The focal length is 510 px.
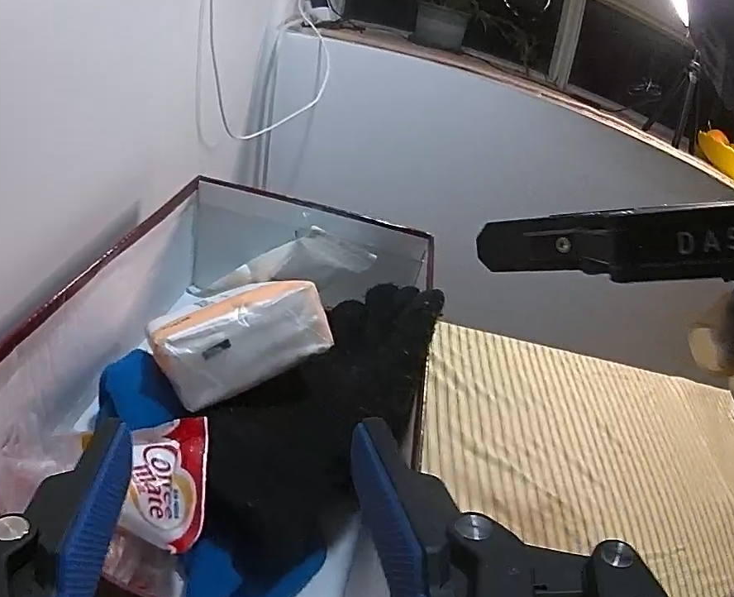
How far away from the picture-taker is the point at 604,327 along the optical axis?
0.841 metres

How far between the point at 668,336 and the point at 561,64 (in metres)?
0.816

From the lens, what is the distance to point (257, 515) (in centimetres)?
18.7

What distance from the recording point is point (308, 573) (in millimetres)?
220

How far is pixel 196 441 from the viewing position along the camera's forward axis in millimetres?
203

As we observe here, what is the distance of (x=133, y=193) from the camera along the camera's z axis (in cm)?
32.5

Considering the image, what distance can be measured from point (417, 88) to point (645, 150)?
36.9 cm

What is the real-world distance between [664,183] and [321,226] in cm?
63.2

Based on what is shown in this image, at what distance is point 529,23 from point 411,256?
1.179 meters

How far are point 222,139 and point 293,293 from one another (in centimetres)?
34.8

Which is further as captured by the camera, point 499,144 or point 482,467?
point 499,144

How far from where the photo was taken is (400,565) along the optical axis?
0.272ft

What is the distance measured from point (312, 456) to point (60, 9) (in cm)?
24.1

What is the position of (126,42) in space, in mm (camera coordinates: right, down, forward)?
(-136, -156, 251)

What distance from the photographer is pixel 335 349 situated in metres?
0.281

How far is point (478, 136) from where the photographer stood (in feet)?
2.250

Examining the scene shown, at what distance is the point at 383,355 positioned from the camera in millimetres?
268

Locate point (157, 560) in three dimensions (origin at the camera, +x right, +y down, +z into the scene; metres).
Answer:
(-0.086, 0.117, 0.189)

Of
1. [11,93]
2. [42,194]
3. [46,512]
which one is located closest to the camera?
[46,512]

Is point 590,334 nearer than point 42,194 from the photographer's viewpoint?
No

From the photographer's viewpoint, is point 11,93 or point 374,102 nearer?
point 11,93

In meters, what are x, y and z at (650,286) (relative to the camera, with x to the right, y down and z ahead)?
(0.505, -0.019, 0.795)

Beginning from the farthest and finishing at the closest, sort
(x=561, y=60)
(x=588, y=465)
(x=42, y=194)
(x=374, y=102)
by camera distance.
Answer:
(x=561, y=60), (x=374, y=102), (x=588, y=465), (x=42, y=194)
